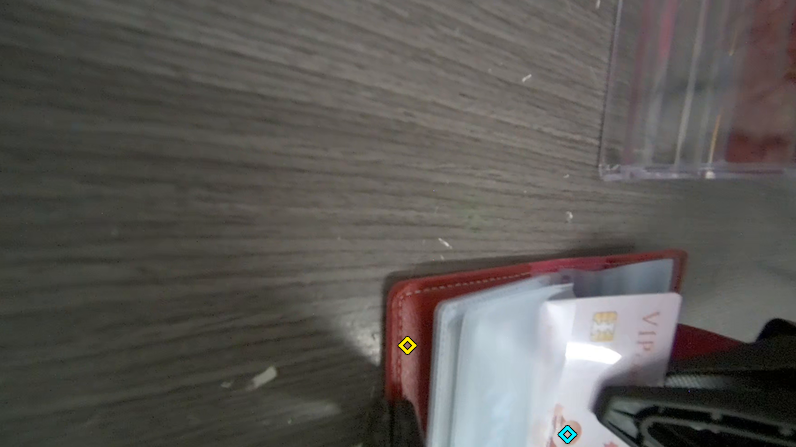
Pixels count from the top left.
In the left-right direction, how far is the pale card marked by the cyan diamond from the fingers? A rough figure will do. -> Maybe 73 millimetres to the right.
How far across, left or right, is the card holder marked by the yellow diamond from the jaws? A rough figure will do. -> Just about 8 millimetres to the right.
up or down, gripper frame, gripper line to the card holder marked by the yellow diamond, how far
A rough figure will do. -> You need 21 millimetres up.
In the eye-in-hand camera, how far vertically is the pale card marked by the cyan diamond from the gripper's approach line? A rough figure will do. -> Go 29 millimetres down.
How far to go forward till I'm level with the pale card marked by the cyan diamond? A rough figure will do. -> Something like 16 millimetres.
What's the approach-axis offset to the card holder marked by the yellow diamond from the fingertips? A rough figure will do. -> The card holder marked by the yellow diamond: 10 millimetres.
